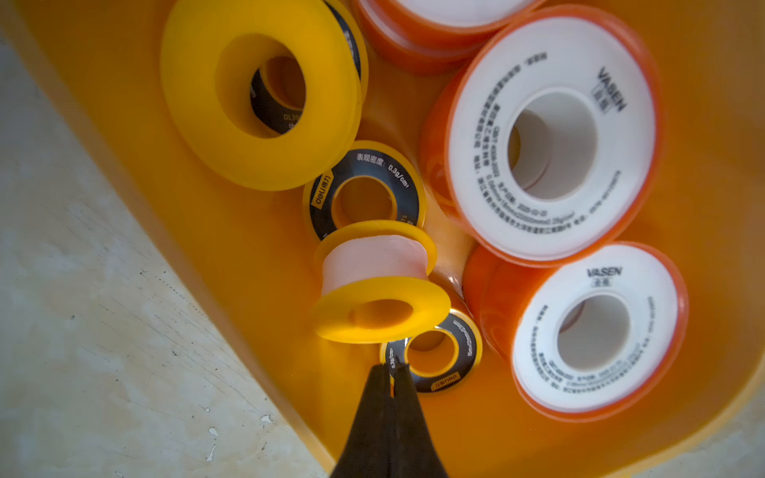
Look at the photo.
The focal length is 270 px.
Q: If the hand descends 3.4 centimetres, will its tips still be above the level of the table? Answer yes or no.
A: yes
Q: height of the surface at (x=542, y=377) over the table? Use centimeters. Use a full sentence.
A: Measured up from the table, the surface at (x=542, y=377) is at 5.4 centimetres.
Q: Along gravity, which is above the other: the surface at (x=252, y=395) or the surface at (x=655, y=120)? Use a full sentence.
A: The one that's higher is the surface at (x=655, y=120).
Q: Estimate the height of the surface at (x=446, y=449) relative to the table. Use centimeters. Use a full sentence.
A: The surface at (x=446, y=449) is 4.1 centimetres above the table.
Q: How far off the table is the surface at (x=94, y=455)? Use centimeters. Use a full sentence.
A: Relative to the table, the height of the surface at (x=94, y=455) is 0.0 centimetres.
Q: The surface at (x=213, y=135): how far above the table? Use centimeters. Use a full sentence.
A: Measured up from the table, the surface at (x=213, y=135) is at 4.6 centimetres.
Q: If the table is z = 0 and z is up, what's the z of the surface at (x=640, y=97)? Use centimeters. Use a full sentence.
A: The surface at (x=640, y=97) is 5.1 centimetres above the table.
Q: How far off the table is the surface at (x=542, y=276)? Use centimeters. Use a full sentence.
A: The surface at (x=542, y=276) is 5.0 centimetres above the table.
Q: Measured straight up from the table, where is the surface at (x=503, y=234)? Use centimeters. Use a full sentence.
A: The surface at (x=503, y=234) is 5.4 centimetres above the table.
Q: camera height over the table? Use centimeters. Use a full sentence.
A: The lens's height over the table is 13.3 centimetres.
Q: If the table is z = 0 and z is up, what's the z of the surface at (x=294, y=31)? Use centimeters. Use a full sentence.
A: Relative to the table, the height of the surface at (x=294, y=31) is 4.5 centimetres.
